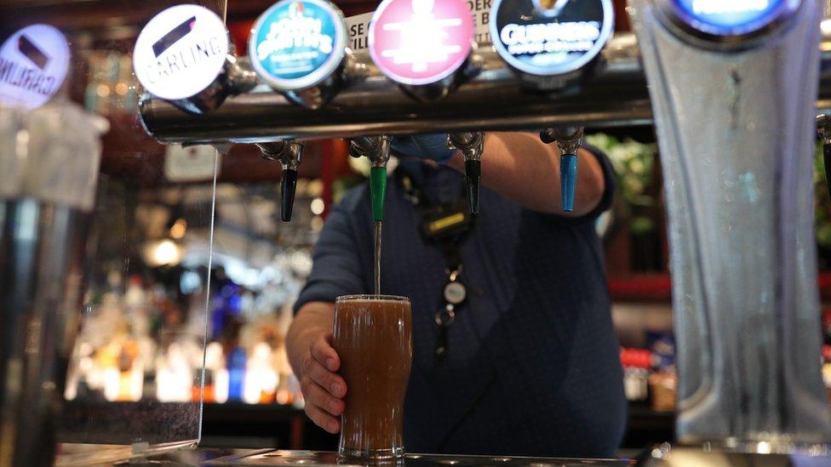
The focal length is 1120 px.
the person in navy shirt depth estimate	143.1 cm
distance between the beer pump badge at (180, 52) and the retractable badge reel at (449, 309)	56.9 cm
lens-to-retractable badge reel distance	142.8 cm
